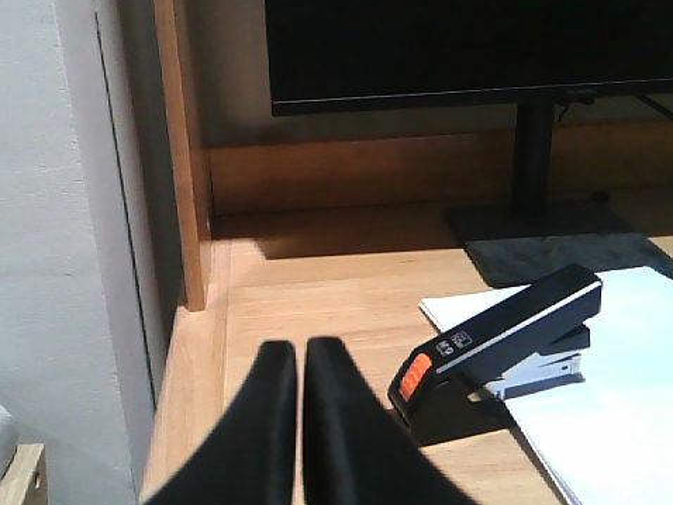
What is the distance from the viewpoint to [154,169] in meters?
0.723

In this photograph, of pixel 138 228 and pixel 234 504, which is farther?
pixel 138 228

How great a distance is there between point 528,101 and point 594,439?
0.298 metres

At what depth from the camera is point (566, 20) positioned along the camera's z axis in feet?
1.916

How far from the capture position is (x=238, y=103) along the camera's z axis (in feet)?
2.585

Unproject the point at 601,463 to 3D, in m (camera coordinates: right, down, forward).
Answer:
(0.152, 0.121, 0.420)

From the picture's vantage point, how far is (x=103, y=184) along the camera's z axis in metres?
0.585

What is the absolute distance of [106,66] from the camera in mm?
604

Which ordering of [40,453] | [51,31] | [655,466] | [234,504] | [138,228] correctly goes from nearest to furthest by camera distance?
[234,504] < [655,466] < [51,31] < [40,453] < [138,228]

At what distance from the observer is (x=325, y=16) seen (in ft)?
1.853

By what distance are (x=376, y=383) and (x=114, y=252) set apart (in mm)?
268

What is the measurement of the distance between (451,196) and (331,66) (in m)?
0.294

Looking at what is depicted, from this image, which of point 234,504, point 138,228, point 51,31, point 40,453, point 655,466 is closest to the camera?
point 234,504

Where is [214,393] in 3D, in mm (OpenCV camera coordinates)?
(-86, 99, 493)

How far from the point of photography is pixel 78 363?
1.977 ft

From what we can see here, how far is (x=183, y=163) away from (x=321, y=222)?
0.257 m

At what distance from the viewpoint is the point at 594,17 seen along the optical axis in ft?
1.920

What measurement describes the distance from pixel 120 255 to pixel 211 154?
18.7 centimetres

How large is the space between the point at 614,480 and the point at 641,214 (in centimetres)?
43.7

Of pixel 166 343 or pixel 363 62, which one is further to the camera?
pixel 166 343

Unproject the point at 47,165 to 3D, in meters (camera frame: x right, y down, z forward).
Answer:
(-0.222, -0.067, 0.522)

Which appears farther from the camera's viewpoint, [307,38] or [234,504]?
[307,38]

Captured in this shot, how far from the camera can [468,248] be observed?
27.33 inches
